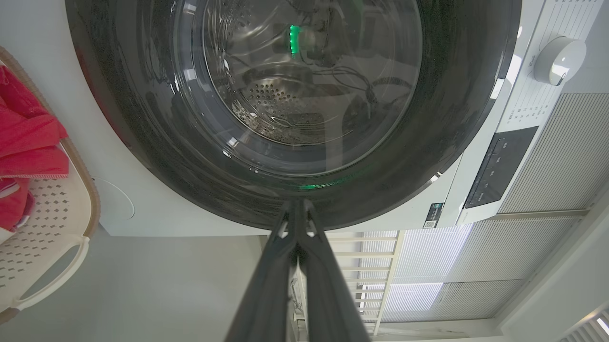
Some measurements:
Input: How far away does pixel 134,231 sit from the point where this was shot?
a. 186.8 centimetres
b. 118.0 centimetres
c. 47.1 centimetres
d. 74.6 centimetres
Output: c. 47.1 centimetres
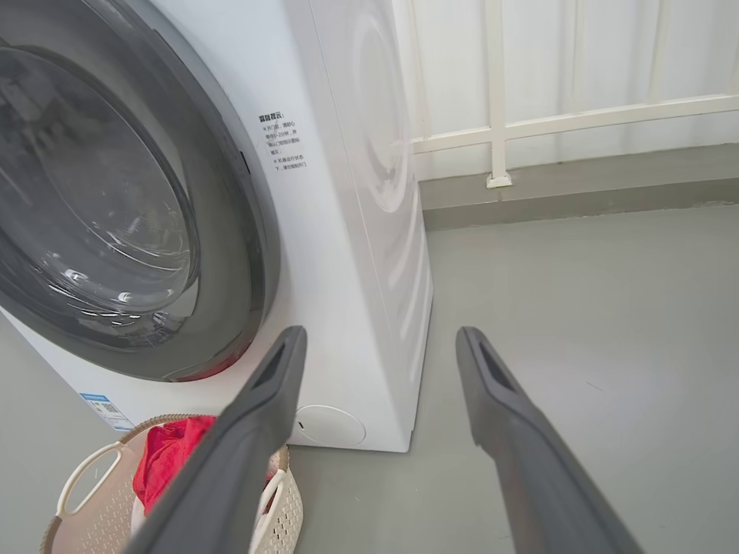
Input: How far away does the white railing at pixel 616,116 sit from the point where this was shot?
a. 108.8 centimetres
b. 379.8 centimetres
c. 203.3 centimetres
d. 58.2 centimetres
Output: a. 108.8 centimetres
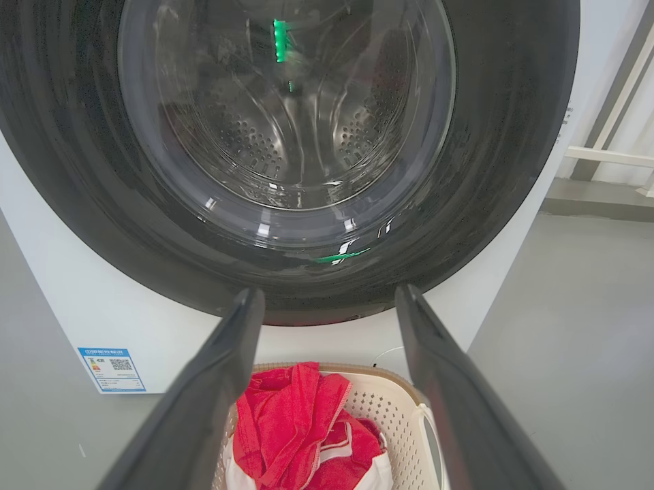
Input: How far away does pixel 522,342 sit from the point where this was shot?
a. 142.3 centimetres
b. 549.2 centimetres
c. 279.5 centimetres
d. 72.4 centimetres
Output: d. 72.4 centimetres
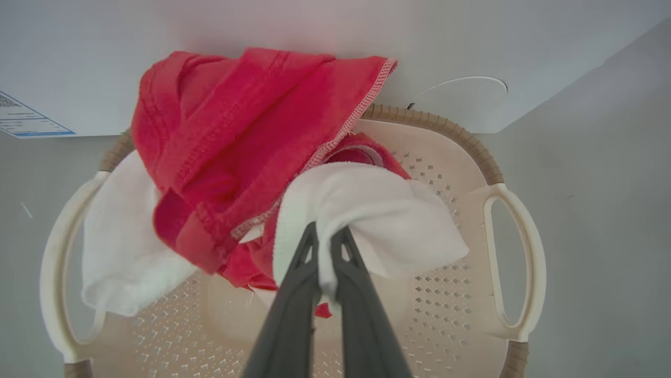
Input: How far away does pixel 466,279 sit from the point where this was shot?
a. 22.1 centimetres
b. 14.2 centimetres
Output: a. 22.1 centimetres
